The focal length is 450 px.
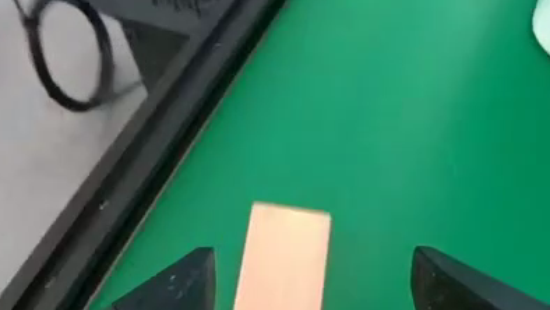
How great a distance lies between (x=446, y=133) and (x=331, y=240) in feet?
0.234

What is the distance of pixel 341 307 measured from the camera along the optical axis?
0.162 meters

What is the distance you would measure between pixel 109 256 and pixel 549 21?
0.706 feet

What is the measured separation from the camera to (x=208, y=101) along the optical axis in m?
0.194

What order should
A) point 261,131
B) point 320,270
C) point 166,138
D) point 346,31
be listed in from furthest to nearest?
point 346,31
point 261,131
point 166,138
point 320,270

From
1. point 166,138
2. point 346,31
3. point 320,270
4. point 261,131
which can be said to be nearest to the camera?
point 320,270

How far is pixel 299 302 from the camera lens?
0.148m

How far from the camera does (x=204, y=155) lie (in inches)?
7.48

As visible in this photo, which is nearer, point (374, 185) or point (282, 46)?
point (374, 185)

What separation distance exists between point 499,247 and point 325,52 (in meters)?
0.114

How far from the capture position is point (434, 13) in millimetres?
229

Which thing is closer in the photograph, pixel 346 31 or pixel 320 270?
pixel 320 270

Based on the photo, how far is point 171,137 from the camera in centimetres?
17.5

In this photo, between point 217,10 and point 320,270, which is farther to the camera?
point 217,10

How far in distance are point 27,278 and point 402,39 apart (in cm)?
18.8

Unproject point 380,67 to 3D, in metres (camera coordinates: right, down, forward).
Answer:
(0.048, -0.040, 0.213)

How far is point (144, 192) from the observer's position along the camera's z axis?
0.170 m

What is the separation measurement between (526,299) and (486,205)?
0.116m

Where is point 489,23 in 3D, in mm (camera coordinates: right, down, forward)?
(104, -64, 227)

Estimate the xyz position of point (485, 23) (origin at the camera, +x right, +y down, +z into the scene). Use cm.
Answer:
(10.2, -6.4, 22.7)

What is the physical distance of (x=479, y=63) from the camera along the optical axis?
0.706ft

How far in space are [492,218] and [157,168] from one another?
0.439ft

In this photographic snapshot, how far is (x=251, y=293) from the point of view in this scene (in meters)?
0.148
